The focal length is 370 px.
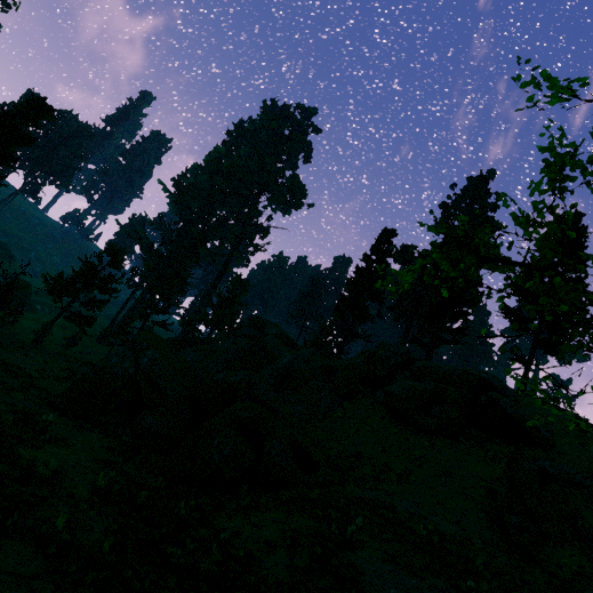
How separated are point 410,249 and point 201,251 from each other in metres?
40.4

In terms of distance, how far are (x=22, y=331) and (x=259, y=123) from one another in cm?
5323

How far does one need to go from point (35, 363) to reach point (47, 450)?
17713 millimetres

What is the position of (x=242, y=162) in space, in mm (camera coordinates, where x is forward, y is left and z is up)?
(63324, 9615, 23995)

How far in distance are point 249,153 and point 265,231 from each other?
62.9 ft

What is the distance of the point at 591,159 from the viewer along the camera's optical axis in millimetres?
3447

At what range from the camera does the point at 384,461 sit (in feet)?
60.3

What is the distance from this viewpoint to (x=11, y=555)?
648 centimetres

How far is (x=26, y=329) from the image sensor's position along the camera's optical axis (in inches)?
1902

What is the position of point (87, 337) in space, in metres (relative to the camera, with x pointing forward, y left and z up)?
(59.89, 34.21, -6.48)

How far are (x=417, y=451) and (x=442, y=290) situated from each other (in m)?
15.8

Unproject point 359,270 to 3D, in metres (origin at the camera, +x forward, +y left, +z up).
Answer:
(39.31, -6.72, 2.98)

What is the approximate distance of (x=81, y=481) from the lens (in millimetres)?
10887

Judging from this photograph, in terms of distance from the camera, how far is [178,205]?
75.2 metres

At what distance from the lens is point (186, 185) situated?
72.6 m

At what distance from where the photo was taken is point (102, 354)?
171 ft

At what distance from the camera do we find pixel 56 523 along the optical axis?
7.37m

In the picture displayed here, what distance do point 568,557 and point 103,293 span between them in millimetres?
37122
